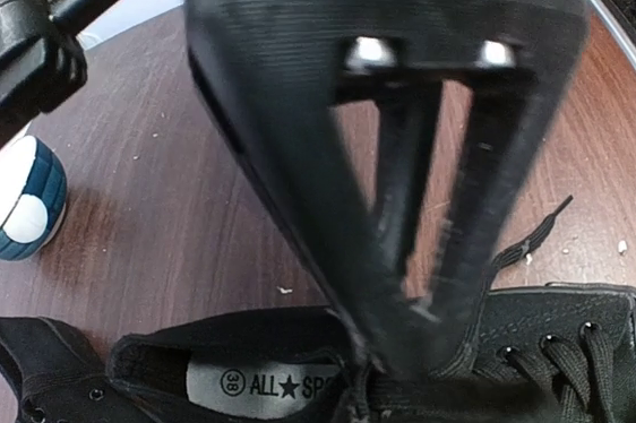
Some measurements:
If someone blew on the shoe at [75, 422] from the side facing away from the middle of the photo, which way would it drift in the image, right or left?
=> right
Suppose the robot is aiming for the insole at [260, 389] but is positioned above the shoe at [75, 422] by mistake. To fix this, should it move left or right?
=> right
